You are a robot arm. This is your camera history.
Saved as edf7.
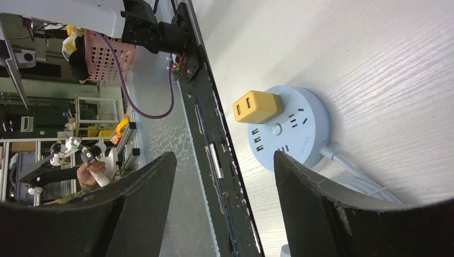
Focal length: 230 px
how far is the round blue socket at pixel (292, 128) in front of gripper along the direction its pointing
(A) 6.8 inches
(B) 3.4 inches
(B) 3.4 inches

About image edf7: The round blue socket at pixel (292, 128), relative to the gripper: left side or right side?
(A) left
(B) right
(B) right

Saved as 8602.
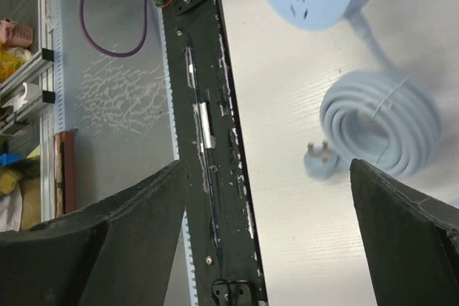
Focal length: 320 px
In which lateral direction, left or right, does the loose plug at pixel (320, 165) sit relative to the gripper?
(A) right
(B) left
(A) right

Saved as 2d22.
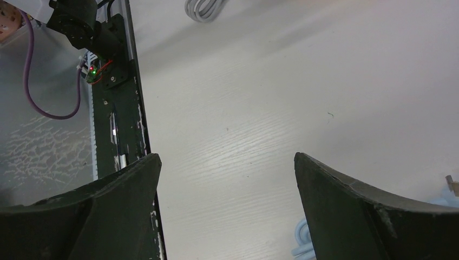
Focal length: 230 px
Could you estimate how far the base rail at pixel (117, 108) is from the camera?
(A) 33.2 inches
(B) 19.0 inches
(B) 19.0 inches

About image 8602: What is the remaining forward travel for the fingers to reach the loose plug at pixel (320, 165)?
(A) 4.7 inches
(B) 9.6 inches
(A) 4.7 inches

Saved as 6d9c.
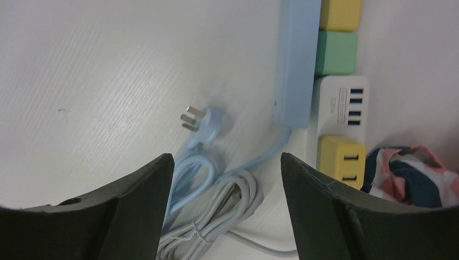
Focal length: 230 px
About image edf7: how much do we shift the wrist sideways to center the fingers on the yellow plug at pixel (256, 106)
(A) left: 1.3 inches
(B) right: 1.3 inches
(B) right: 1.3 inches

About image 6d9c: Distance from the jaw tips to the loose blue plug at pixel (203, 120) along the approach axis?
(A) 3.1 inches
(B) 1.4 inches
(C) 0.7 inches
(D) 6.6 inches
(A) 3.1 inches

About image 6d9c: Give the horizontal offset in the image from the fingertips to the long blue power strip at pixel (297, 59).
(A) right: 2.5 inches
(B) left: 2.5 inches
(A) right: 2.5 inches

